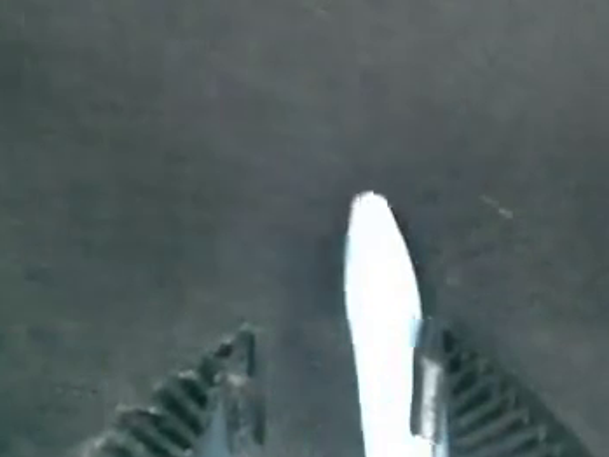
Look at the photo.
Estimate, in the real 3D scene, the distance from pixel (61,177) to pixel (571,313). A rough figure will do.

0.09 meters

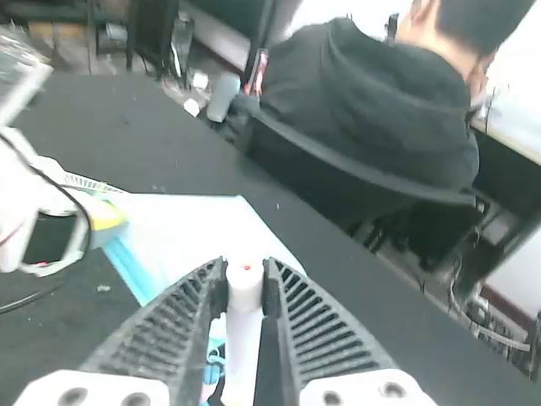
Estimate, in the real 3D scene, the distance from pixel (35,141) to pixel (337,371). A rough figure will do.

0.59 meters

